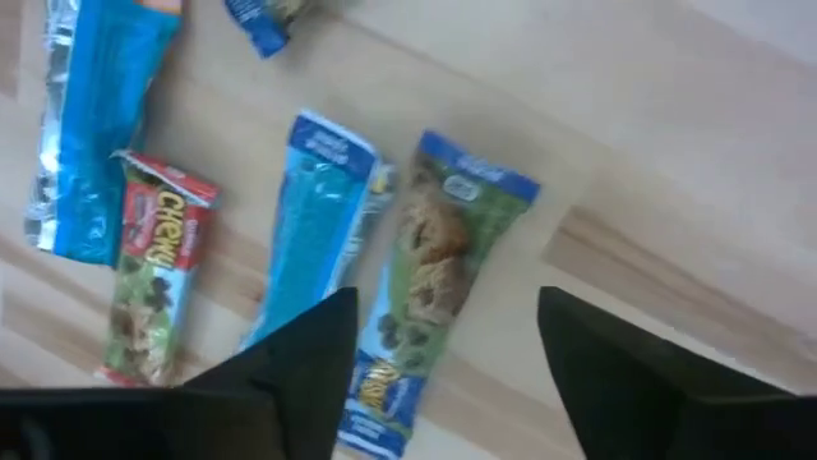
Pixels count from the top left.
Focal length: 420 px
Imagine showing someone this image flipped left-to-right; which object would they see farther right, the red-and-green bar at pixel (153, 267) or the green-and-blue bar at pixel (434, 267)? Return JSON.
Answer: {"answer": "the red-and-green bar"}
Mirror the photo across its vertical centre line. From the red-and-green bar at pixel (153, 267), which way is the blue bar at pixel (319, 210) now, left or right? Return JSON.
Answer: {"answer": "left"}
